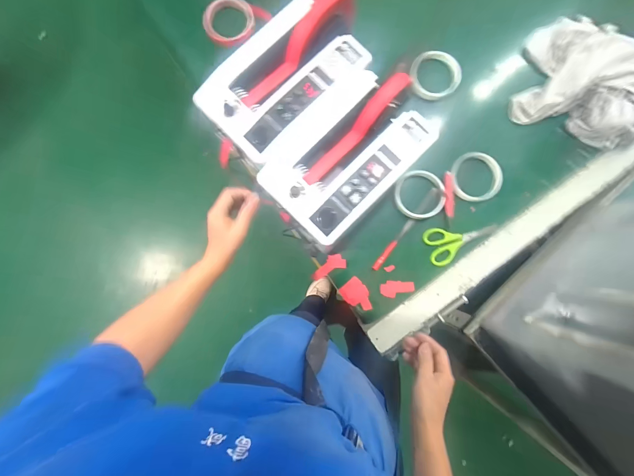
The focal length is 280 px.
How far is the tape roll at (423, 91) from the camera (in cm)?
50.0
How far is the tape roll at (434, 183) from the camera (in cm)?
48.8
